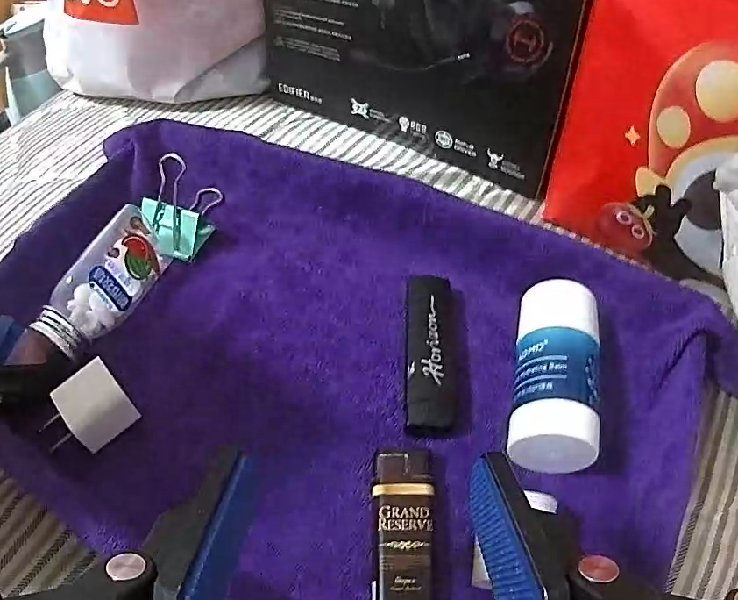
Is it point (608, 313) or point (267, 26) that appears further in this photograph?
point (267, 26)

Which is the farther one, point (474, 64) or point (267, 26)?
point (267, 26)

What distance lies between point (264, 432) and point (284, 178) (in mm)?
143

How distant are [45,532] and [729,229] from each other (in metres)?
0.33

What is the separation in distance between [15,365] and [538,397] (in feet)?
0.73

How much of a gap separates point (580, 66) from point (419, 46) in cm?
9.6

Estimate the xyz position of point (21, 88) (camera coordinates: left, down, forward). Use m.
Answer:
(0.371, -0.233, 0.460)

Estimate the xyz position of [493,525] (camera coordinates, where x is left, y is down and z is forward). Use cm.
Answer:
(-2.5, 4.5, 9.9)

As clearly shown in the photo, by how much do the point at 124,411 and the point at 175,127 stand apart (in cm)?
18.5

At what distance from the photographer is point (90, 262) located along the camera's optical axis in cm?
23.4

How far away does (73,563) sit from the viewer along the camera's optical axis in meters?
0.18

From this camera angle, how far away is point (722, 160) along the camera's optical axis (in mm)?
204

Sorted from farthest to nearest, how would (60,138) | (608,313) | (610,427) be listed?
1. (60,138)
2. (608,313)
3. (610,427)

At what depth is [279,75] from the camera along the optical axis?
1.206 ft

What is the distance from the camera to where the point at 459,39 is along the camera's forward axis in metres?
0.27

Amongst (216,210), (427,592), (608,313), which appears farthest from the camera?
(216,210)

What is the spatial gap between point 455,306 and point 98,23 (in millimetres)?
315

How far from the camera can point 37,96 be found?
46.1 cm

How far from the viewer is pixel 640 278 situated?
22.8cm

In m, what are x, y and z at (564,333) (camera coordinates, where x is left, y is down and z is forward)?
(-0.078, 0.013, 0.206)

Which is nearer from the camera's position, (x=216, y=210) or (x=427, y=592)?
(x=427, y=592)

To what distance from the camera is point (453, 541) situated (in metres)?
0.19

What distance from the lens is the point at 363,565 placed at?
0.18m
